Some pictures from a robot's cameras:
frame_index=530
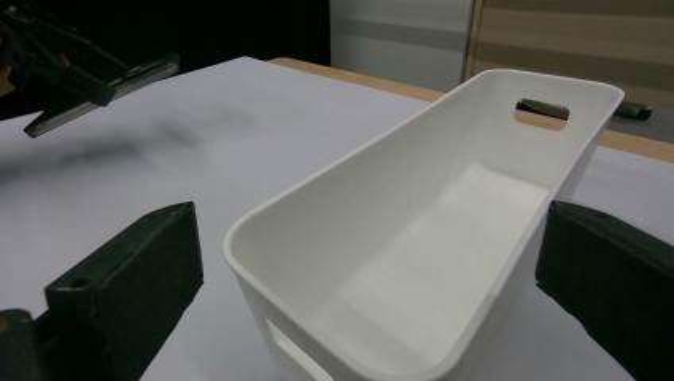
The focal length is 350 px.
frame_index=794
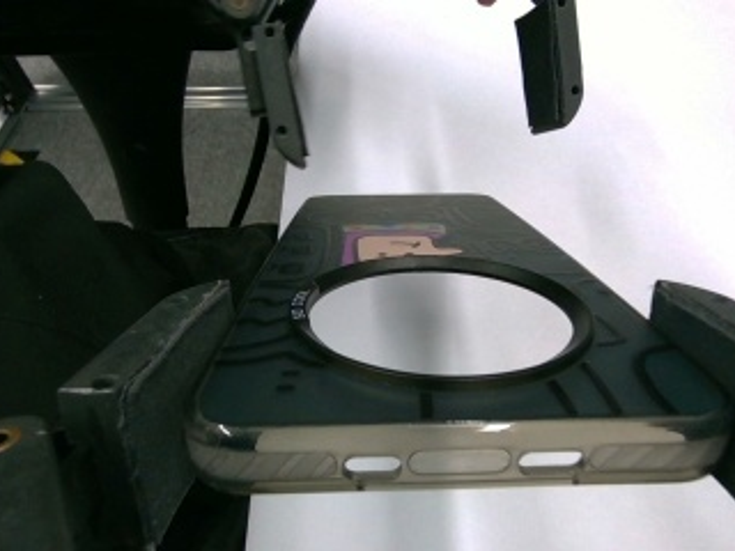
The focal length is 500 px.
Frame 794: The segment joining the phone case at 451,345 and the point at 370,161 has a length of 12.7 centimeters.
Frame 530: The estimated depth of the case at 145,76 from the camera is 35.0 centimeters.
